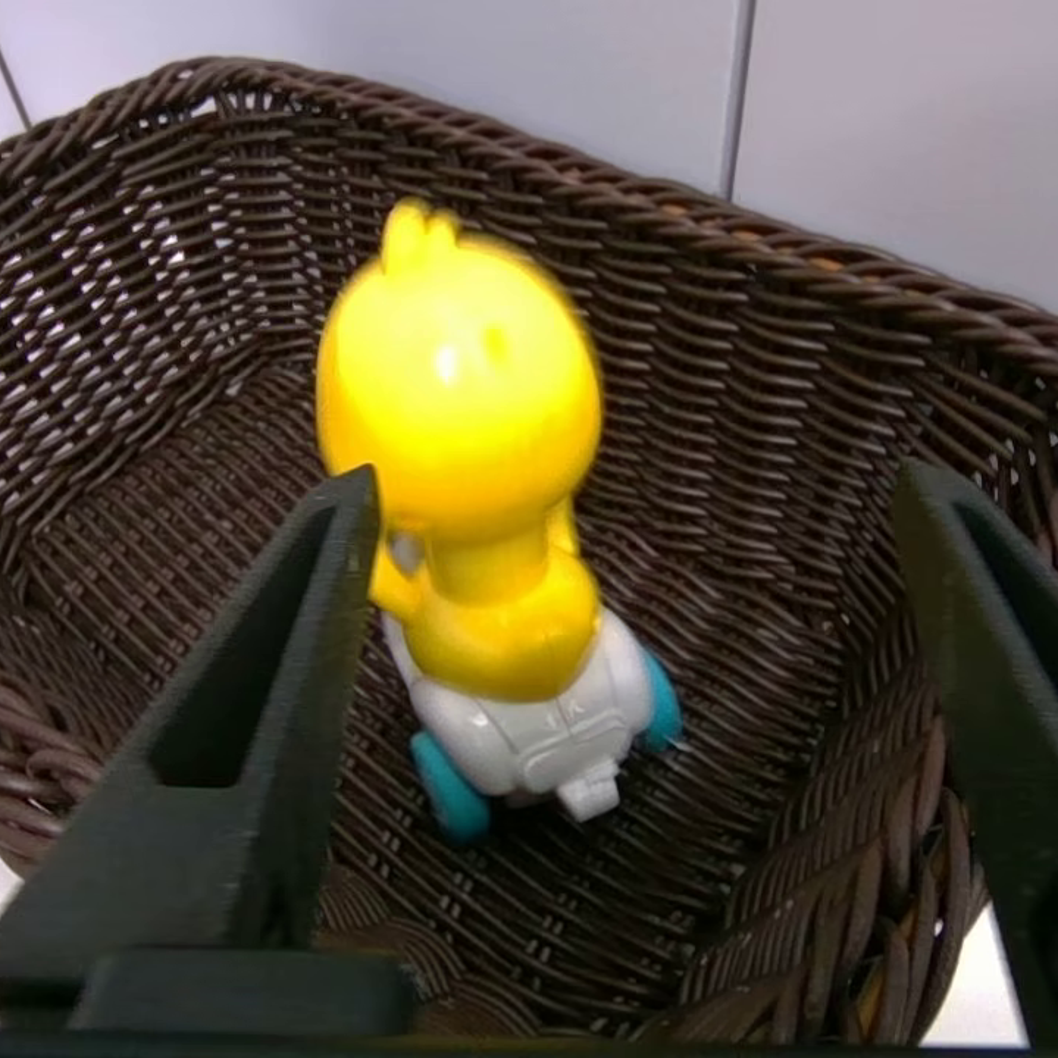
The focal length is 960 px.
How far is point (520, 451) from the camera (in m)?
0.174
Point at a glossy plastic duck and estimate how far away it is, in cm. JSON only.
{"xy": [460, 384], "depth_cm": 17.0}
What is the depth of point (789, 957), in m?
0.126
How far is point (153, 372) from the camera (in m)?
0.317
